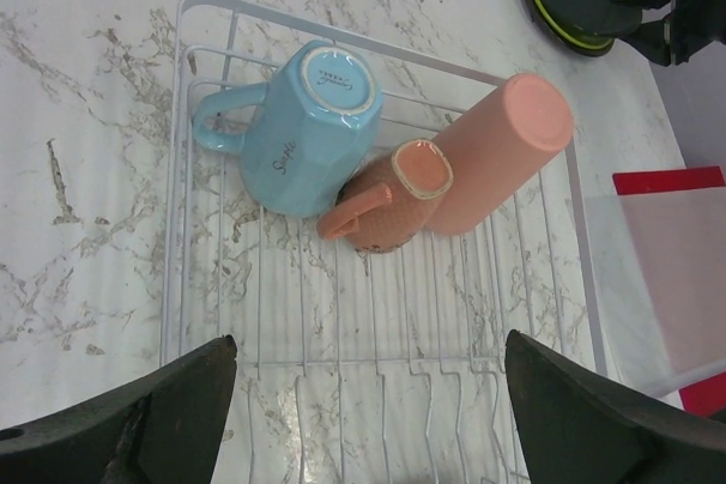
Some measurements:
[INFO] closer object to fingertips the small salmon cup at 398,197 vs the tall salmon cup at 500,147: small salmon cup
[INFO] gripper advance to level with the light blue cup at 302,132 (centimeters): 16.6
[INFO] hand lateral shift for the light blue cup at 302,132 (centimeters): left 4.1
